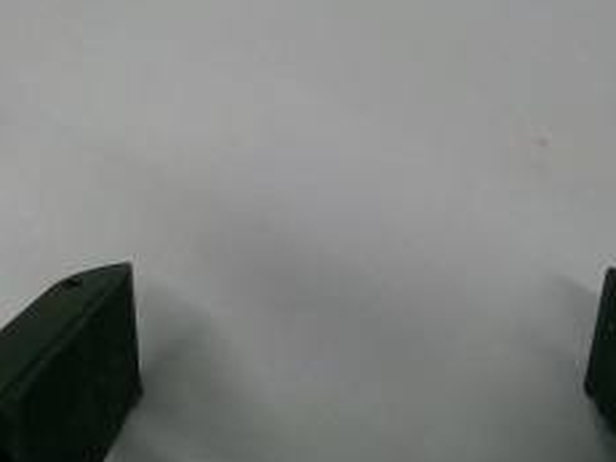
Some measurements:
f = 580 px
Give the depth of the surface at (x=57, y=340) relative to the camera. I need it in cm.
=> 6.6 cm
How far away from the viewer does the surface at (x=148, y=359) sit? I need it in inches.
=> 3.9 in
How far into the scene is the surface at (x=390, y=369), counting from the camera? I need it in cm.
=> 10.3 cm
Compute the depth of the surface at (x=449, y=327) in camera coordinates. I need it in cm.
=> 10.7 cm
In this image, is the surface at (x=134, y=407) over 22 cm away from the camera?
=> no
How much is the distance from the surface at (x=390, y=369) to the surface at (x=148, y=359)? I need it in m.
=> 0.043 m
